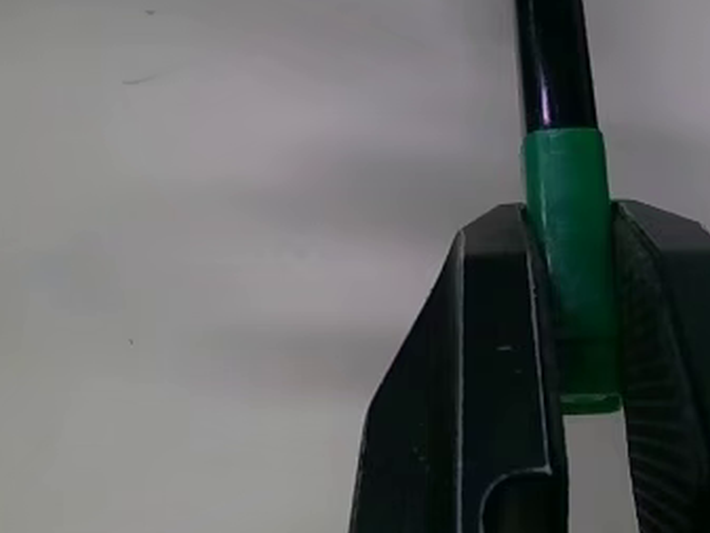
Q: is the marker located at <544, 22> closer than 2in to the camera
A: No
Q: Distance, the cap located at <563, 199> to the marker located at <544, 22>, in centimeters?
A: Estimated: 2.6cm.
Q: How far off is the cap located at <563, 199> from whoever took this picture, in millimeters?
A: Roughly 95mm.
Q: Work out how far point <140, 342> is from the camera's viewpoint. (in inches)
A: About 7.2in from the camera.
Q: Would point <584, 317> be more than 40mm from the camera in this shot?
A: Yes
